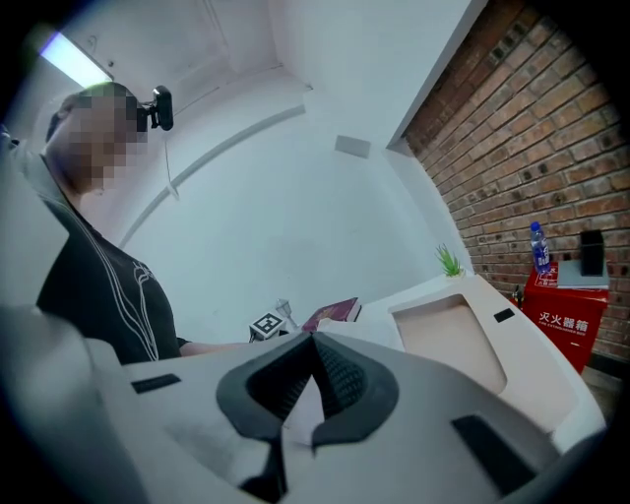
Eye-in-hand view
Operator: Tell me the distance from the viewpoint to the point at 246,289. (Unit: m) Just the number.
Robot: 0.848
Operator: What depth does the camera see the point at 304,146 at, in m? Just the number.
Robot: 0.897
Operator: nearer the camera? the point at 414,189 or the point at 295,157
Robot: point at 414,189
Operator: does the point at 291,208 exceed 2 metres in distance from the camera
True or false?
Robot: false
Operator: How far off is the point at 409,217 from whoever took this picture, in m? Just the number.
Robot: 0.819
